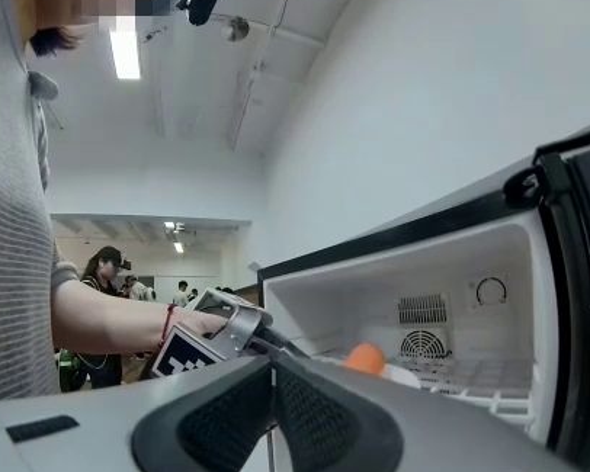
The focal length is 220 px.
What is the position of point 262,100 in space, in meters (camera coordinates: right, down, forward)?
(-0.333, -1.500, 2.210)

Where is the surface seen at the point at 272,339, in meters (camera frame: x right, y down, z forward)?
(-0.025, 0.120, 0.238)

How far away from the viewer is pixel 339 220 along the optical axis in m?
1.494

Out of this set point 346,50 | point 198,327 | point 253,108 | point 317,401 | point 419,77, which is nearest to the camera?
point 317,401

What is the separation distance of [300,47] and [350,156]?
1241mm

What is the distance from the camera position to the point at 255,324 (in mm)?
218

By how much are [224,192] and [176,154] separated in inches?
32.46

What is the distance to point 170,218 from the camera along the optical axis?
2.365 meters

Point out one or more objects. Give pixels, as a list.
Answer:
- carrot (366, 357)

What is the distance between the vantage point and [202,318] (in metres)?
0.216

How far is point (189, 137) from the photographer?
2.675m

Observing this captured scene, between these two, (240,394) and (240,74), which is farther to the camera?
(240,74)

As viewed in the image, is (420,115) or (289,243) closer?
(420,115)

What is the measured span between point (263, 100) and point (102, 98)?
1.912 m

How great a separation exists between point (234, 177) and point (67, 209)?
6.953 feet

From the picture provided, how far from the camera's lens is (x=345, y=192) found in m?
1.446

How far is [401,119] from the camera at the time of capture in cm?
102.0

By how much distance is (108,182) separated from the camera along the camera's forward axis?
2.038m
